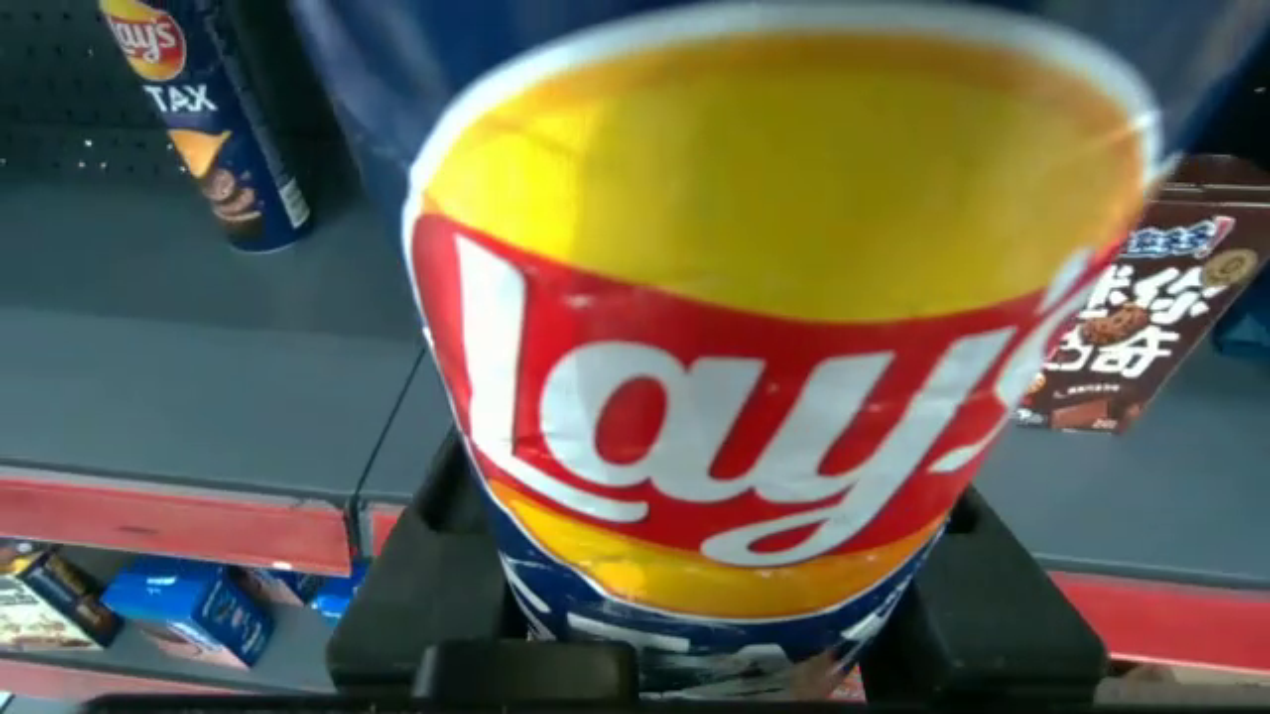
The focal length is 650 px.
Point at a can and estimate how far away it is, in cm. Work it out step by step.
Pixel: (173, 32)
Edges: (169, 135), (250, 94)
Apparent span = √((250 − 169)² + (135 − 94)²) = 91 px
Physical span ≈ 6.5 cm
Distance from the camera = focal length × physical span ÷ apparent span = 650 × 6.5 ÷ 91 = 46.4 cm
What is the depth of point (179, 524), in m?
0.368
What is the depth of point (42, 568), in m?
0.613
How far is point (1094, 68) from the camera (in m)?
0.038
